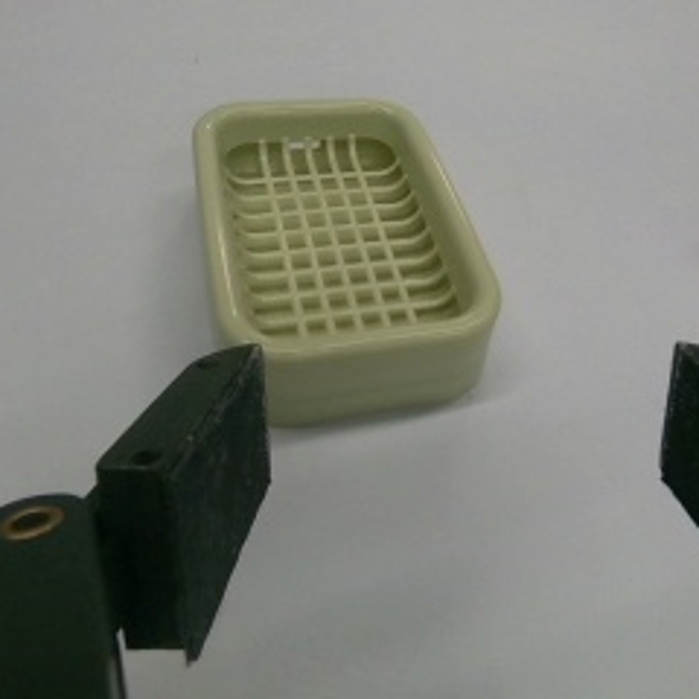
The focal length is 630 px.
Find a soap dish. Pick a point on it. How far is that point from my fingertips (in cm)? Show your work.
Where the fingertips would meet: at (456, 391), depth ≈ 11.4 cm
Soap dish: at (348, 249), depth ≈ 21.7 cm
Ahead = object depth - fingertip depth = 21.7 - 11.4 = 10.3 cm
Right of the fingertips ≈ -2.8 cm
Down from the fingertips ≈ -4.2 cm
Distance = √(ahead² + right² + down²) = √(10.3² + (-2.8)² + (-4.2)²) = 11.5 cm
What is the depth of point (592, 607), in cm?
16.9
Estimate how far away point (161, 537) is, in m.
0.068
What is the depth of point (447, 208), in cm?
21.4
